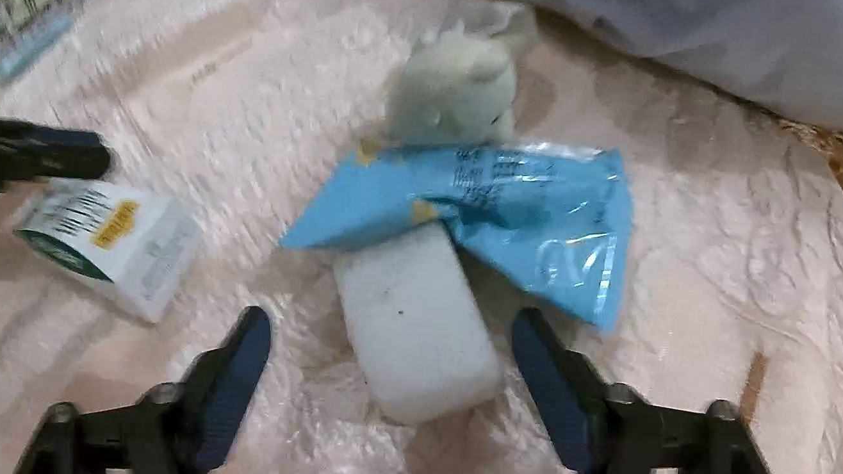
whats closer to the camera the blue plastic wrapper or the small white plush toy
The blue plastic wrapper is in front.

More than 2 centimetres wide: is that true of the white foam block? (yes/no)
yes

